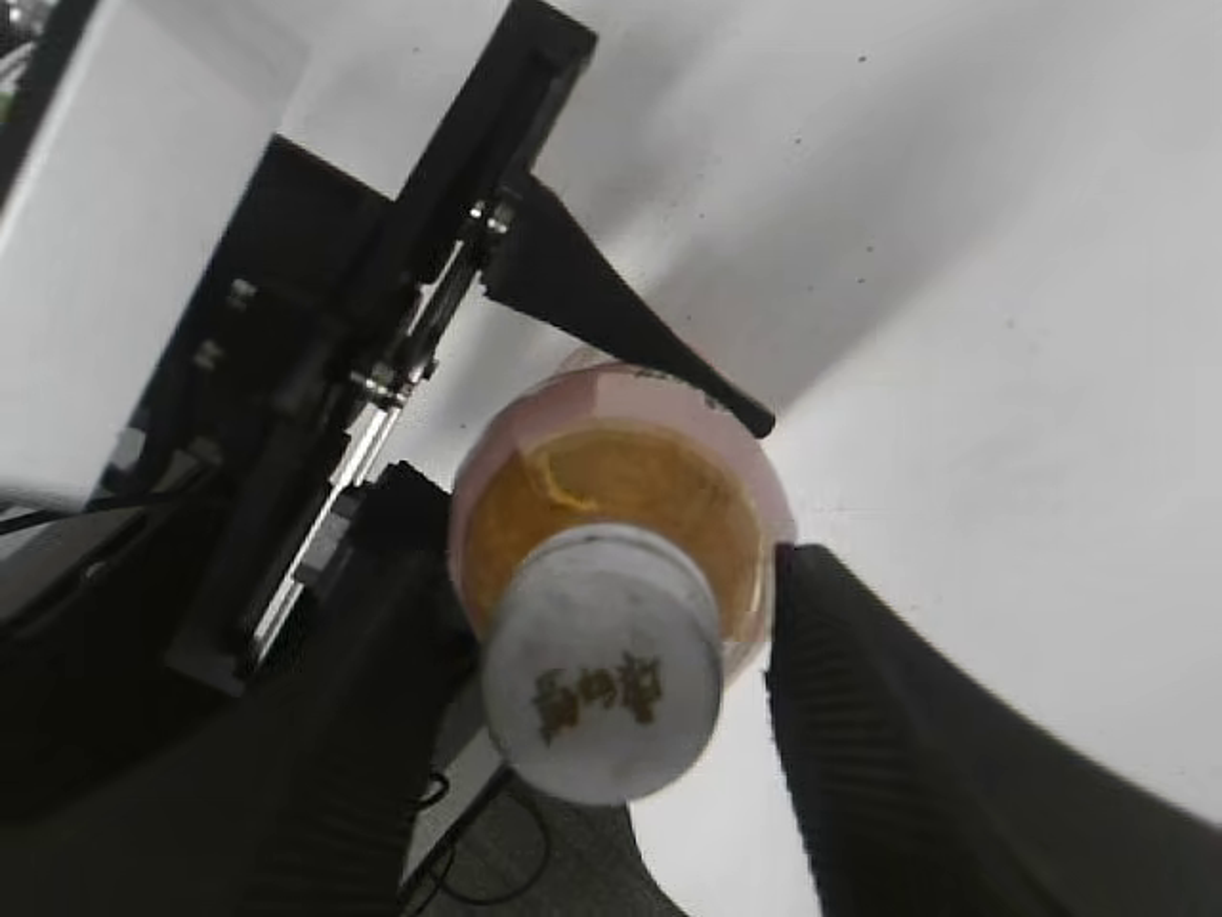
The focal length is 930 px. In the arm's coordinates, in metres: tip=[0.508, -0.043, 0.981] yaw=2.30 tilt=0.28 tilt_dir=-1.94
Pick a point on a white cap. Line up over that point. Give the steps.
White cap: at (602, 660)
Where the gripper would land: (606, 620)
Offset right in the image ≈ 0.001 m
Offset up in the image ≈ 0.003 m
Image right, in the arm's axes = (cos(yaw), sin(yaw)) = (cos(2.30), sin(2.30)) = (-0.666, 0.746)
Image up, in the arm's axes = (-sin(yaw), cos(yaw)) = (-0.746, -0.666)
Move = offset right × image right + offset up × image up = 0.001 × (-0.666, 0.746) + 0.003 × (-0.746, -0.666) = (-0.003, -0.001) m
New position = tip + move = (0.508, -0.043) + (-0.003, -0.001) = (0.505, -0.044) m
Distance to move = √((-0.003)² + (-0.001)²) = 0.003 m
Lined up before the move (within 0.02 m)? 0.003 < 0.02, so yes
